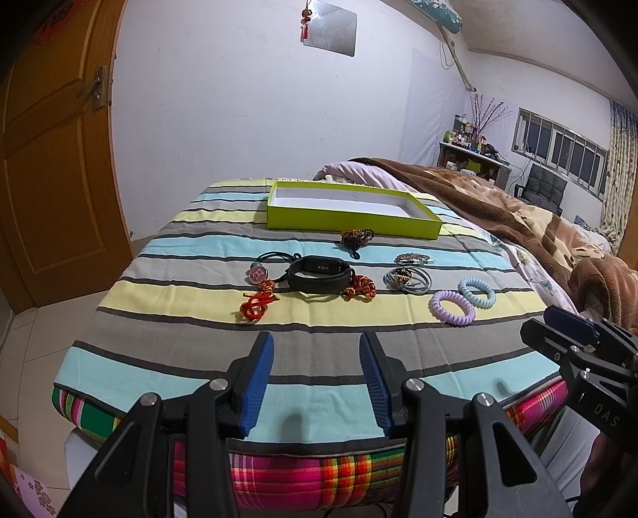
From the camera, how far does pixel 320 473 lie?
0.349 ft

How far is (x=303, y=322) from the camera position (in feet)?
0.675

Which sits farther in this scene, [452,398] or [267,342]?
[267,342]

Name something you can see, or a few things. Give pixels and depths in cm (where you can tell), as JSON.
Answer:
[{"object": "striped table", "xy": [199, 318], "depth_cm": 19.6}, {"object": "black band", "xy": [321, 275]}, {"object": "green tray", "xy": [350, 216], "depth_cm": 33.9}]

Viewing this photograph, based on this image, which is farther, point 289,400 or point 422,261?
point 422,261

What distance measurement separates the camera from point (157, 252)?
273 mm

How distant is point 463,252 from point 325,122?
139.6 centimetres

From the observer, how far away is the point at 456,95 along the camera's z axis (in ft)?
5.810

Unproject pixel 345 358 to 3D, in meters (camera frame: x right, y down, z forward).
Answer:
(0.024, 0.064, 0.178)

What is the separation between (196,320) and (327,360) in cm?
11.5

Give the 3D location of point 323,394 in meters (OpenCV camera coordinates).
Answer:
(0.006, 0.081, 0.151)

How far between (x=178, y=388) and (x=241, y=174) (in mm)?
1368

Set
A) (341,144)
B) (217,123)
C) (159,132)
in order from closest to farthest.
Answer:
1. (159,132)
2. (217,123)
3. (341,144)

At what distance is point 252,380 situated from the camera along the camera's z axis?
0.082m

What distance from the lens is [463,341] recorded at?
7.71 inches

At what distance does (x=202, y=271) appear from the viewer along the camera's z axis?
0.251 m

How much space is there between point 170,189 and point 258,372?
53.73 inches

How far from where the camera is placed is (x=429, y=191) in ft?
2.463
